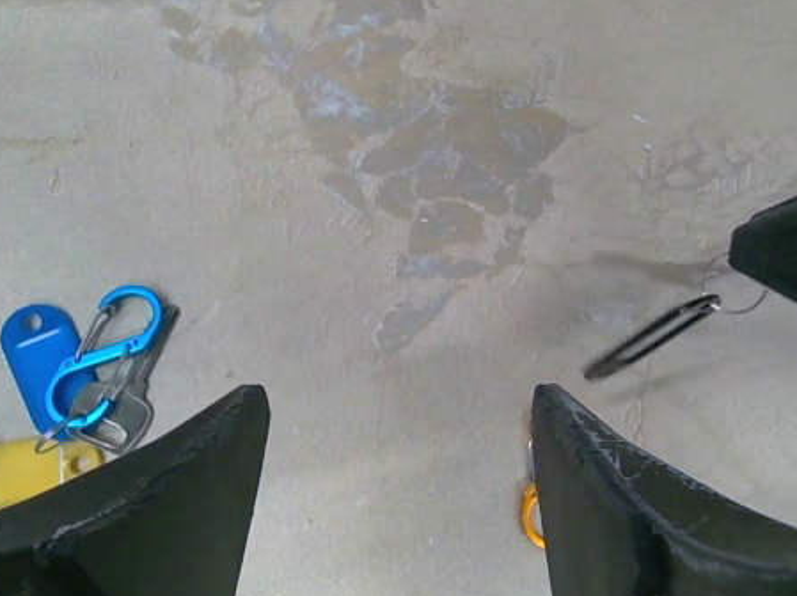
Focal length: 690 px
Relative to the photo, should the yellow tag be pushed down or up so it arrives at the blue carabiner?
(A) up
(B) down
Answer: (A)
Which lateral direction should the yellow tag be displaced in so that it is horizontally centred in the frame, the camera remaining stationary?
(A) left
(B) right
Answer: (B)
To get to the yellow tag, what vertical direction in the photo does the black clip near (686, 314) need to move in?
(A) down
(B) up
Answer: (A)
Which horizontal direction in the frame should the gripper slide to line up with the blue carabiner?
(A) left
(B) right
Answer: (A)
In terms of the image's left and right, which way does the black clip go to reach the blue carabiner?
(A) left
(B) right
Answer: (A)
